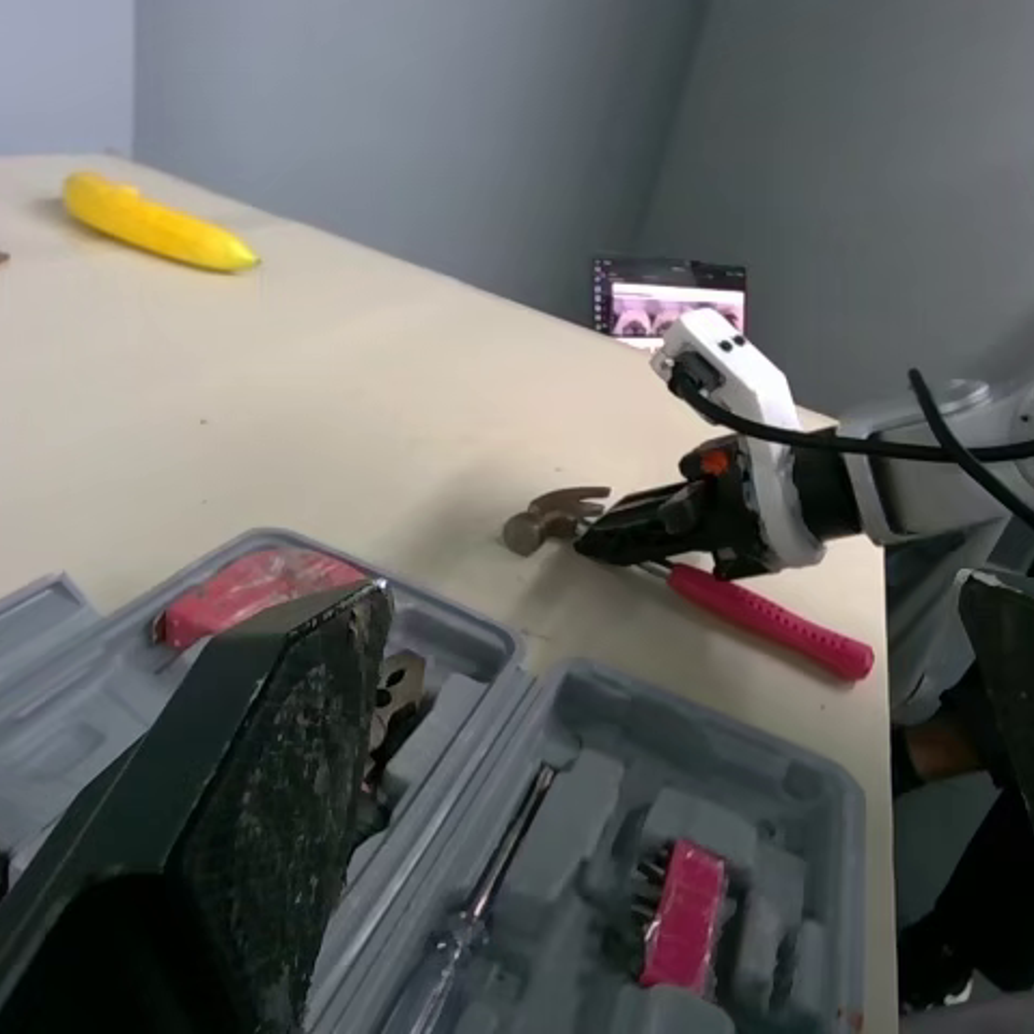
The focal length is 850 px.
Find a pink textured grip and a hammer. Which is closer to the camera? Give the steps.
Pink textured grip: at (843, 655), depth ≈ 37.4 cm
Hammer: at (561, 511), depth ≈ 41.3 cm
Depths: 37.4 < 41.3
Closer: pink textured grip
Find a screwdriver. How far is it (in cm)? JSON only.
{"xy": [427, 1000], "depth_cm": 19.3}
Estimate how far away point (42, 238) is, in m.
0.570
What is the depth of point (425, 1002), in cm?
19.2
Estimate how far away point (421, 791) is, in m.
0.235
